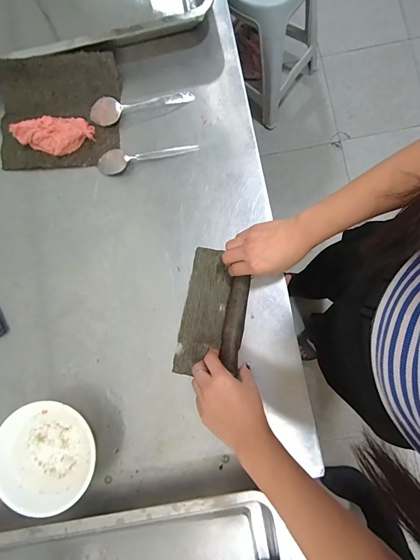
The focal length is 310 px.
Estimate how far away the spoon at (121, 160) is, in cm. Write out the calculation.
Opposite edges: (102, 174), (196, 145)
Actual span across the line of sight ≈ 16.2 cm
Apparent span = √((196 - 102)² + (174 - 145)²) = 98 px
Depth = focal length × actual span / apparent span = 310 × 16.2 / 98 = 51.2 cm
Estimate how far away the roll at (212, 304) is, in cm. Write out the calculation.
Opposite edges: (209, 248), (190, 375)
Actual span across the line of sight ≈ 19.4 cm
Apparent span = √((209 - 190)² + (375 - 248)²) = 128 px
Depth = focal length × actual span / apparent span = 310 × 19.4 / 128 = 47.0 cm
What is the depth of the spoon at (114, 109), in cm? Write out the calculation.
Opposite edges: (92, 106), (194, 100)
Actual span across the line of sight ≈ 17.0 cm
Apparent span = √((194 - 92)² + (106 - 100)²) = 102 px
Depth = focal length × actual span / apparent span = 310 × 17.0 / 102 = 51.7 cm
